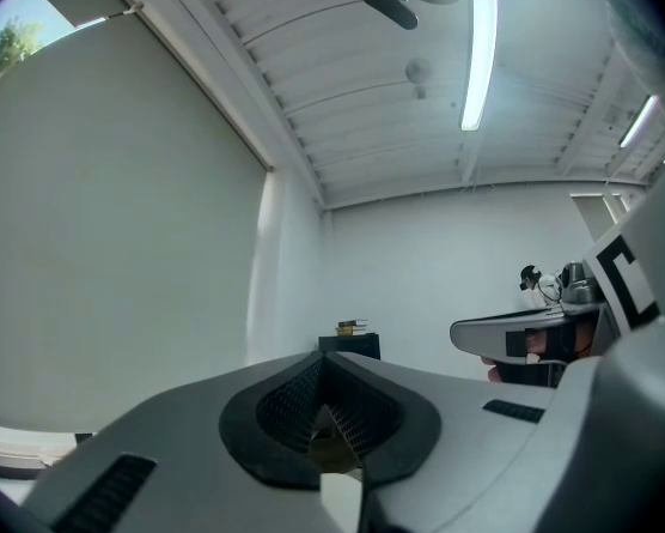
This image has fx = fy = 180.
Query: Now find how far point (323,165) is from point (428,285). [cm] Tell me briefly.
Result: Somewhere around 193 centimetres.
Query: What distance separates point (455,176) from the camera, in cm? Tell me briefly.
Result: It's roughly 207 centimetres from the lens.
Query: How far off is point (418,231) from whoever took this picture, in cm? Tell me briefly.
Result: The depth is 219 centimetres.
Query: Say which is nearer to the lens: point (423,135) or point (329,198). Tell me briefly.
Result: Point (423,135) is the nearer one.
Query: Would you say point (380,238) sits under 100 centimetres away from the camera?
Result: Nope.
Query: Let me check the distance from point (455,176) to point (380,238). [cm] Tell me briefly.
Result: Best guess: 140 centimetres.
